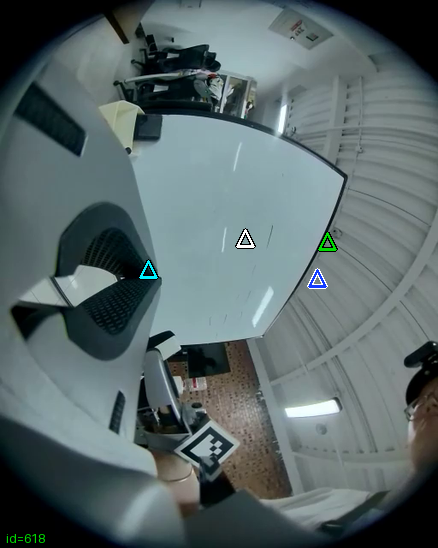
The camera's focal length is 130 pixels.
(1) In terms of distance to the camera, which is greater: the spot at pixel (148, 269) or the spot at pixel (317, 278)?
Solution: the spot at pixel (317, 278)
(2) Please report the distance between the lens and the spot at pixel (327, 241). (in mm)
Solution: about 1429 mm
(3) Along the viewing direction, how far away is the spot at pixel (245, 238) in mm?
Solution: about 437 mm
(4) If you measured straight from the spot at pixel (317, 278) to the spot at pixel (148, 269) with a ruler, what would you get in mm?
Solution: about 2133 mm
